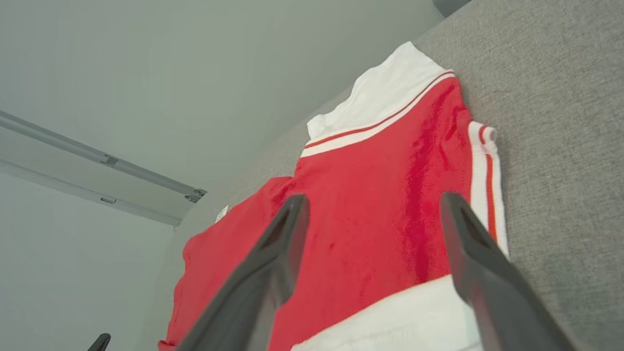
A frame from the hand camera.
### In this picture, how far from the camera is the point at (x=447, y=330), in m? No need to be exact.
Roughly 0.13 m.

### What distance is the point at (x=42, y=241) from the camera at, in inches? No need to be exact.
35 in.

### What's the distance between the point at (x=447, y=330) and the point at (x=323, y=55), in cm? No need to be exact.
Somewhere around 59 cm.

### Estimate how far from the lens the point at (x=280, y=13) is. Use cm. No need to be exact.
Roughly 59 cm.

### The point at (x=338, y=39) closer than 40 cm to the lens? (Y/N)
N.

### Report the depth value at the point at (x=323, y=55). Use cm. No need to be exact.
Somewhere near 64 cm.

